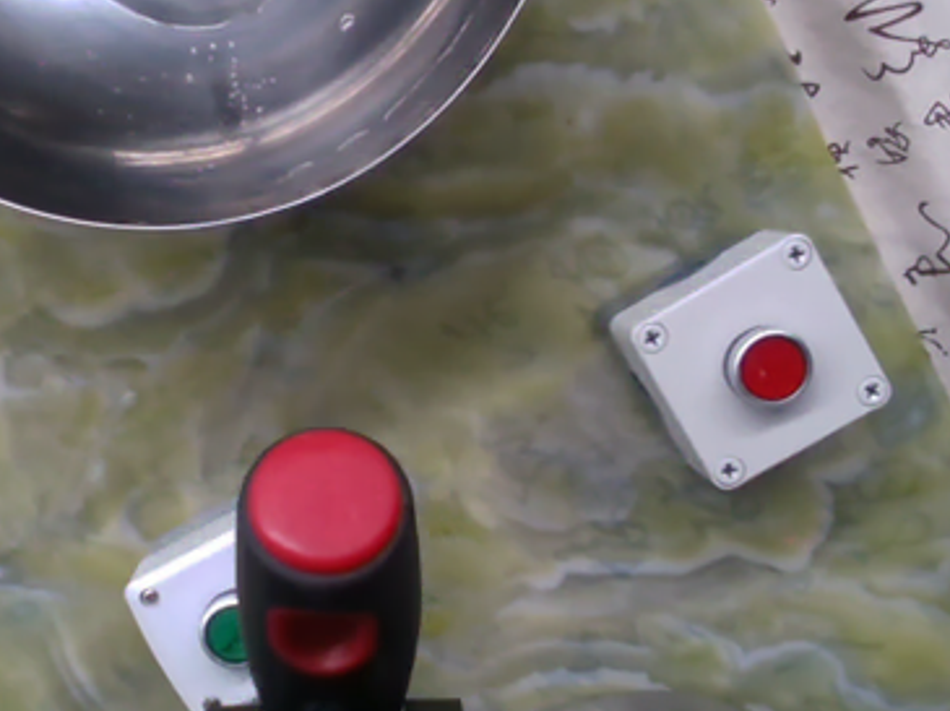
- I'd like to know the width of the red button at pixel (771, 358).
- 2.5 cm
